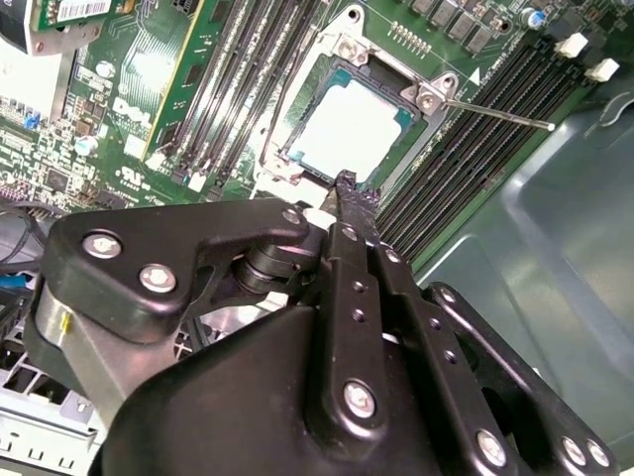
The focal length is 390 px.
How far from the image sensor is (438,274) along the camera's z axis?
0.242 m

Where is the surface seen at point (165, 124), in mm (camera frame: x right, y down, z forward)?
(-70, -53, 184)

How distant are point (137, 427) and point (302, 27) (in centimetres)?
17.7

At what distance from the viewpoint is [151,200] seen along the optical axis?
23.6cm

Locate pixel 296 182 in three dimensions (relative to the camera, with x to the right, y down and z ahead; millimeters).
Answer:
(-10, -29, 219)

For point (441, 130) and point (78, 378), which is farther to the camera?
point (441, 130)

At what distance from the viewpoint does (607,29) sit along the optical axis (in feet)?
0.579

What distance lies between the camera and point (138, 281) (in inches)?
2.65

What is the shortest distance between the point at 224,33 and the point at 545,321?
18.9cm

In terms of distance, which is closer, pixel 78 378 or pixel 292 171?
pixel 78 378

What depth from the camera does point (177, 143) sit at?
208 millimetres

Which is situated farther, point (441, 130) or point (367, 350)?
point (441, 130)

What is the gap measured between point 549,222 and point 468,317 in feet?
0.342

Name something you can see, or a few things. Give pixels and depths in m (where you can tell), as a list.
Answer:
- thin silver wire locking lever [495, 112]
- cpu [346, 134]: 0.200 m

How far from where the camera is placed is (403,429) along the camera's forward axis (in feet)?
0.227

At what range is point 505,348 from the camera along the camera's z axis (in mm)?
105

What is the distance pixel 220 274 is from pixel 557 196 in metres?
0.168

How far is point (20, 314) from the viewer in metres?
0.221
